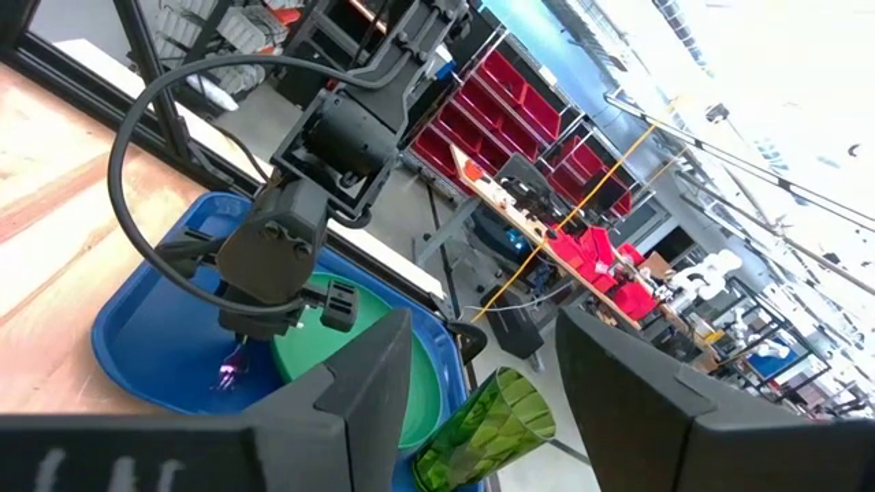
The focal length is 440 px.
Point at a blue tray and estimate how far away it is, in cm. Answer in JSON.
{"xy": [159, 354], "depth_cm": 38.0}
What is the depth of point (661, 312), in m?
3.140
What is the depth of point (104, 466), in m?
0.037
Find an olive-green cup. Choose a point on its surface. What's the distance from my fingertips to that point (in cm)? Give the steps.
Where the fingertips would meet: pixel (481, 324), depth ≈ 10.9 cm
Olive-green cup: pixel (502, 424), depth ≈ 43.8 cm
Ahead = object depth - fingertip depth = 43.8 - 10.9 = 32.9 cm
Right of the fingertips ≈ 5.3 cm
Down from the fingertips ≈ 15.5 cm
Straight-line distance = √(ahead² + right² + down²) = √(32.9² + 5.3² + 15.5²) = 36.8 cm
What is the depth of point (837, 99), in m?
3.381
